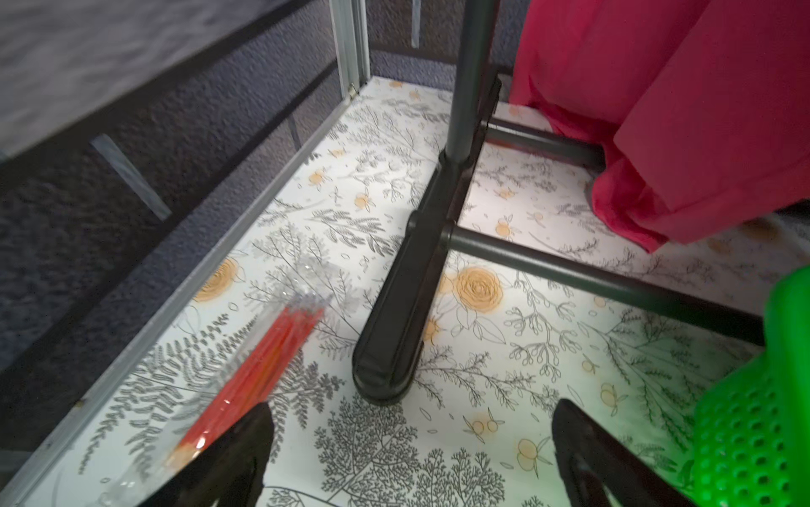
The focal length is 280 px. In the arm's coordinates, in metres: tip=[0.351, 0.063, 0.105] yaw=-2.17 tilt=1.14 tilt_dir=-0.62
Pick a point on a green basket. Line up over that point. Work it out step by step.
Green basket: at (735, 437)
Spot straight below the gripper: (403, 447)
Offset right in the picture ~ 0.165 m
Offset up in the picture ~ -0.001 m
Picture right, in the arm's axes = (cos(yaw), sin(yaw)) = (cos(-2.17), sin(-2.17)) = (-0.564, -0.826)
Picture up, in the arm's axes = (-sin(yaw), cos(yaw)) = (0.826, -0.564)
Move = offset right * picture right + offset up * picture up = 0.165 * (-0.564, -0.826) + (-0.001) * (0.826, -0.564) = (-0.094, -0.136) m
Target = tip + move = (0.351, 0.063) + (-0.094, -0.136) = (0.257, -0.073) m
Distance to move = sqrt((-0.094)**2 + (-0.136)**2) = 0.165 m
Lined up to begin with (within 0.02 m)? 0.165 >= 0.02, so no
